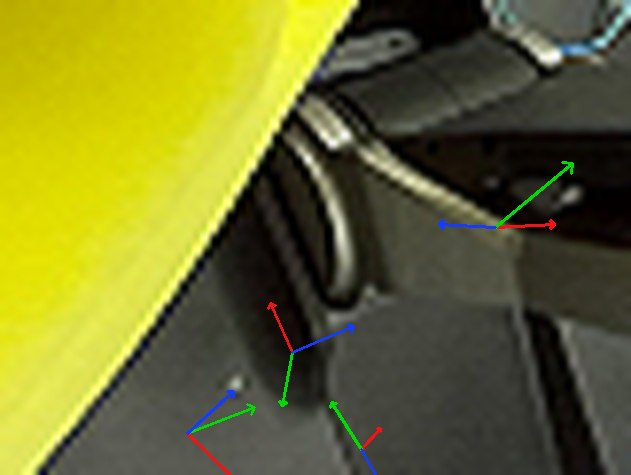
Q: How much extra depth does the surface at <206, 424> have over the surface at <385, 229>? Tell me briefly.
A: Approximately 7.2 cm.
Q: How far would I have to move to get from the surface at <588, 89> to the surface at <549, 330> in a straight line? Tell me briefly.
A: Approximately 26.1 cm.
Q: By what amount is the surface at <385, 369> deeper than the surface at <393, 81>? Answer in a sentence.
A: My estimate is 12.0 cm.
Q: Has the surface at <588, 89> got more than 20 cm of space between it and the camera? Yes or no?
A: yes
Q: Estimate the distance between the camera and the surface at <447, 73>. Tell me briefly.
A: Somewhere near 37.9 cm.
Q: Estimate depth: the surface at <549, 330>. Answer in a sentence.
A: The surface at <549, 330> sits about 53.0 cm away.
